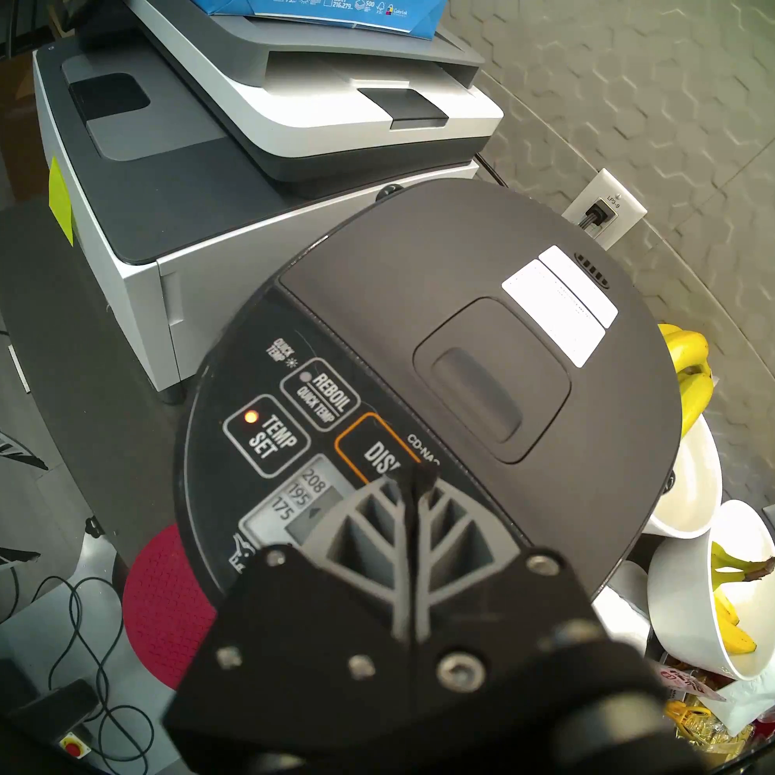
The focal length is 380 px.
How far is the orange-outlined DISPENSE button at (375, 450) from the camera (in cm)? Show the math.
Real span ≈ 1.8 cm
Endpoints: (353, 471), (395, 433)
Span in pixels = sqrt((395 - 353)^2 + (471 - 433)^2) = 57 px
Distance from the camera = focal length * real span / span in pixels = 380 * 1.8 / 57 = 12.0 cm
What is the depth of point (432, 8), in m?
0.29
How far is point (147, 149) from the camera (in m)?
0.26
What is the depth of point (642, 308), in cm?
23.3
